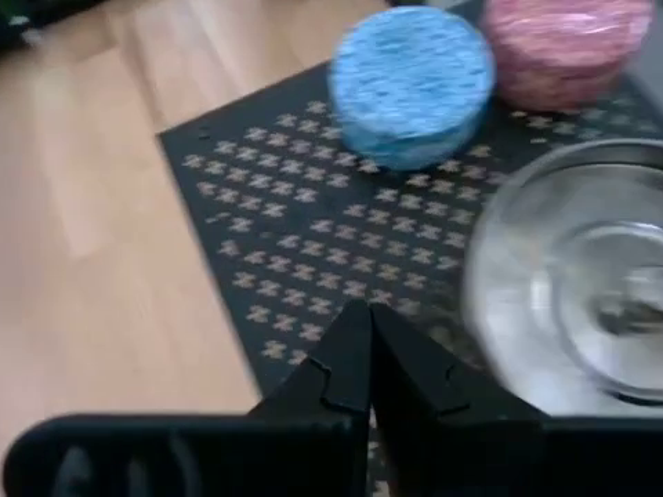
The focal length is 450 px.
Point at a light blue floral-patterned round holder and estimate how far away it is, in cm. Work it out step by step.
Pixel: (412, 66)
Edge pixels: (336, 55), (480, 117)
Apparent size = √((480 - 336)² + (117 - 55)²) = 157 px
Actual size ≈ 6.1 cm
Depth = focal length · actual size / apparent size = 450 · 6.1 / 157 = 17.5 cm
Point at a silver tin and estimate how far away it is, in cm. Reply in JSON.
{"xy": [615, 206], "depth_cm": 17.1}
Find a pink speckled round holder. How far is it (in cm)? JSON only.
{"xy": [562, 42], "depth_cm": 17.2}
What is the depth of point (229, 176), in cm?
20.6
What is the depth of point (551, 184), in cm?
17.1
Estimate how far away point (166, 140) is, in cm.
21.6
